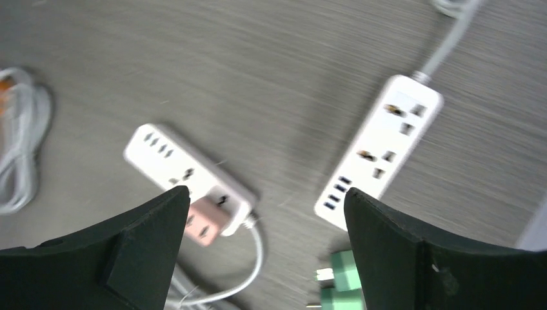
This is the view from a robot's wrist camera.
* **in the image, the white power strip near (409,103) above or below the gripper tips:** Above
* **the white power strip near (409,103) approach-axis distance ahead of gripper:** 12 centimetres
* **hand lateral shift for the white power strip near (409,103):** Right: 13 centimetres
